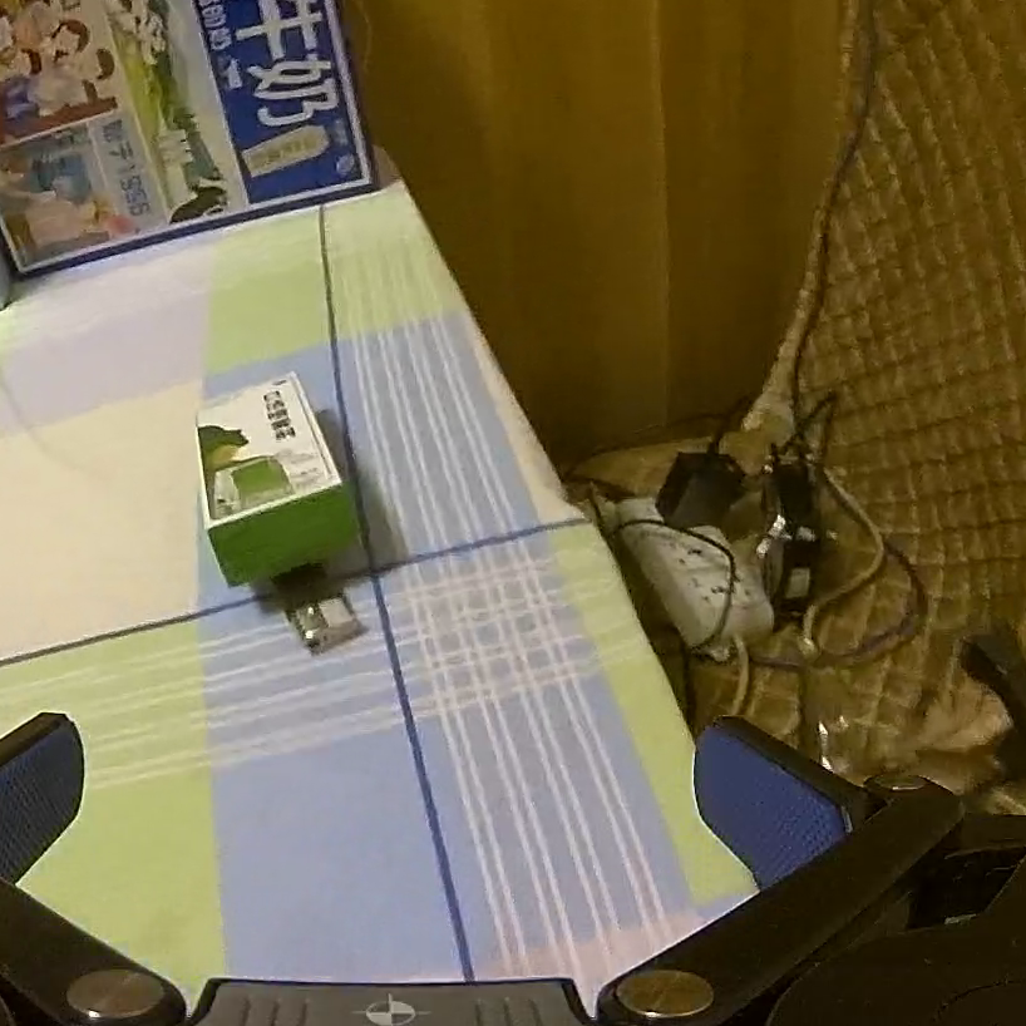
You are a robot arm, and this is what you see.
Operator: Would someone who claims the small green box seen at (276, 499) lies right of the image centre be mistaken?
Robot: Yes
Operator: Should the operator aim the camera further right or left to frame the small green box seen at (276, 499) in the middle?
Robot: Left
